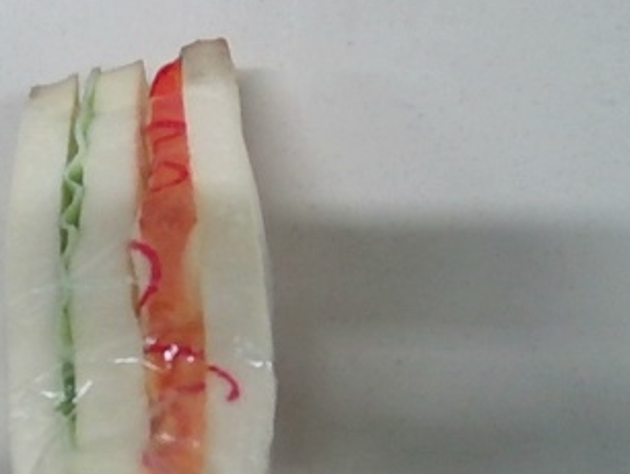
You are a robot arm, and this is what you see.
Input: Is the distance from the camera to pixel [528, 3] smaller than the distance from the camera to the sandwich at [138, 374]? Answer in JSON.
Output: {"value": false}
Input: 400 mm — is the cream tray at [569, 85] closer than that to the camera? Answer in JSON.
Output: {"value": true}
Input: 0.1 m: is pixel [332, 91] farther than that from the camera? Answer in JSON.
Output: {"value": true}
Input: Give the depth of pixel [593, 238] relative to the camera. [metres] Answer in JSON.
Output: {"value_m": 0.224}
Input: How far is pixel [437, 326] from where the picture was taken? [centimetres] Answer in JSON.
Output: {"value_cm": 22.6}
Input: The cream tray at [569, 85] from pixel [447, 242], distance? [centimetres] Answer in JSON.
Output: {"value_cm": 5.0}
